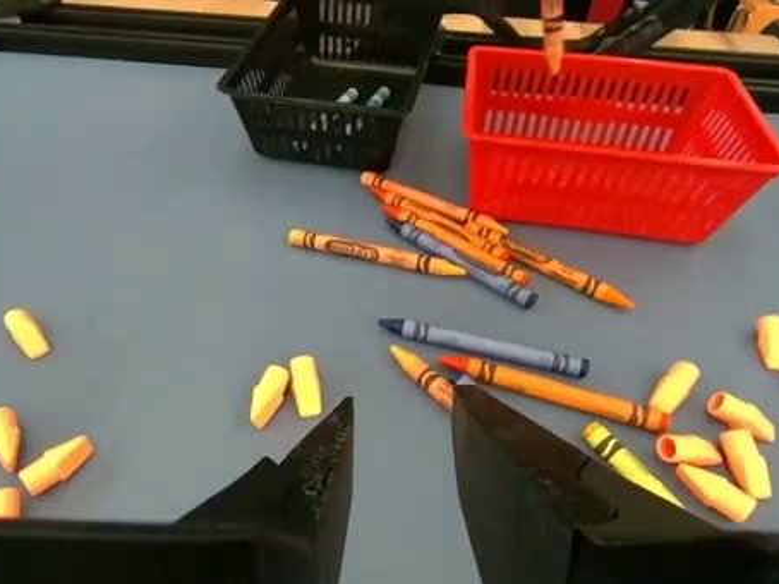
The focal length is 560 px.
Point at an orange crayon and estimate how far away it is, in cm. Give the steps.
Position in the image: (532, 385)
Edges: (439, 359), (669, 424)
Size in pixels = sqrt((669 - 439)**2 + (424 - 359)**2) = 239 px
Physical size ~ 9.1 cm
Distance = focal length * physical size / size in pixels = 560 * 9.1 / 239 = 21.3 cm
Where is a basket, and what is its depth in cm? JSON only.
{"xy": [620, 181], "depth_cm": 27.4}
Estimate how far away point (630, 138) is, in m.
0.353
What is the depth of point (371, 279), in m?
0.278
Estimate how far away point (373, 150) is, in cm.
32.7
